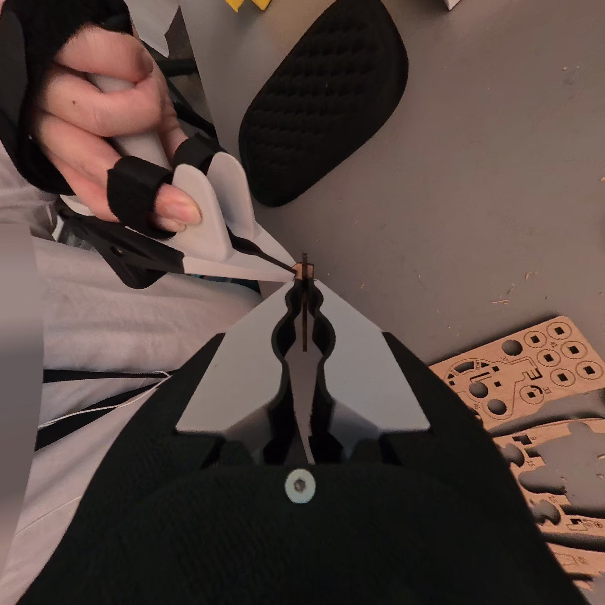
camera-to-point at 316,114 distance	240mm
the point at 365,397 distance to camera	71mm
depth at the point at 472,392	181mm
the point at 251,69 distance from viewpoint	320mm
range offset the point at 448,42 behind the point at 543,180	31mm
